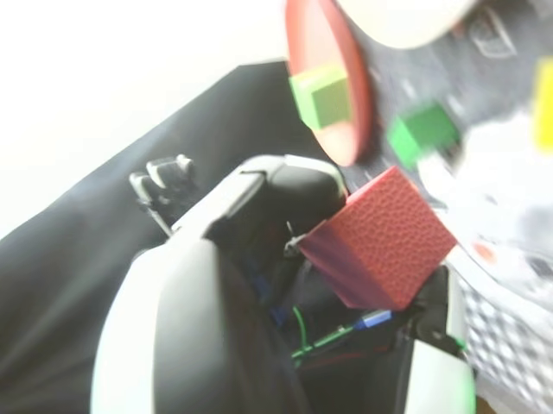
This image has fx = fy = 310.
Compute the depth of the point at (410, 122) in camera coordinates.
9.0 inches
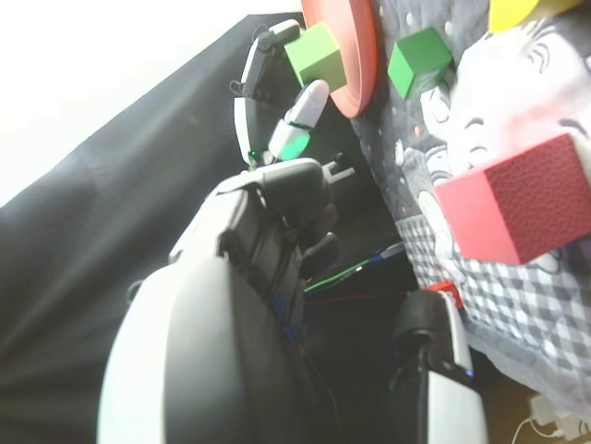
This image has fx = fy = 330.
Compute the depth of the point at (522, 218) in camera coordinates.
5.2 inches
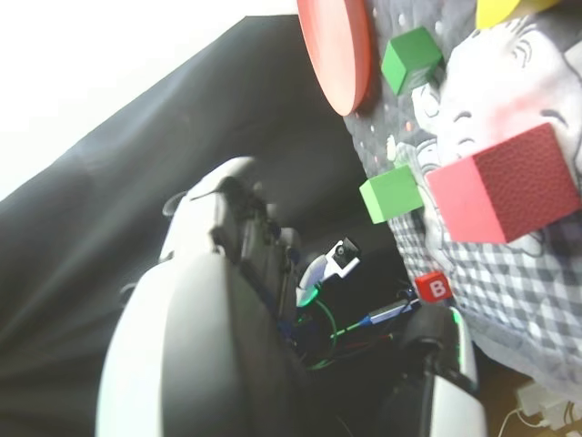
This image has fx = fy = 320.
Compute the depth of the point at (504, 184) in camera coordinates.
5.5 inches
